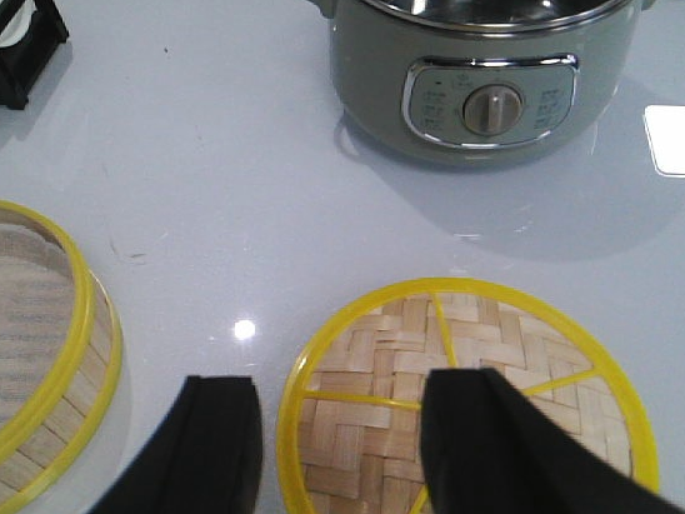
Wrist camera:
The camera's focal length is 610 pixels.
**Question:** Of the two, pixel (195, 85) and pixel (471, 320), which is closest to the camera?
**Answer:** pixel (471, 320)

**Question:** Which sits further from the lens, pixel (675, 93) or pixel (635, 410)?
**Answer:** pixel (675, 93)

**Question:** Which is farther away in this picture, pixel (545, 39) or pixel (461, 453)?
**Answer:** pixel (545, 39)

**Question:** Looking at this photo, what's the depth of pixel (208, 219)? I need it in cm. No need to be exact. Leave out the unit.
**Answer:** 50

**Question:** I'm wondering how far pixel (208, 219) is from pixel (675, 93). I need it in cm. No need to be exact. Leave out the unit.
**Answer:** 43

